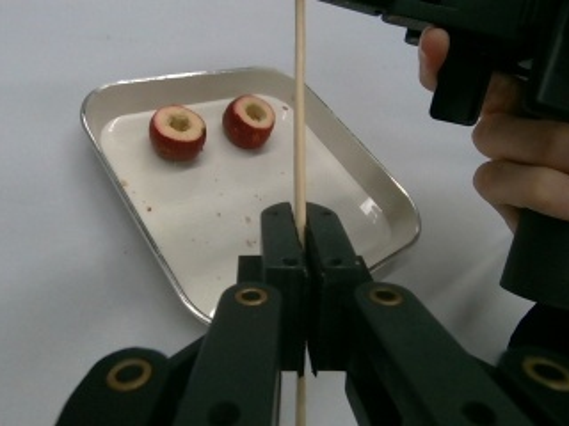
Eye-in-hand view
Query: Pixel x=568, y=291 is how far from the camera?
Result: 132 mm
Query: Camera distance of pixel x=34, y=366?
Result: 125 mm
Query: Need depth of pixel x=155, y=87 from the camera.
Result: 211 mm
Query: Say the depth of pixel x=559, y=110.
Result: 107 mm
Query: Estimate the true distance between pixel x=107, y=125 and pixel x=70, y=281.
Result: 90 mm
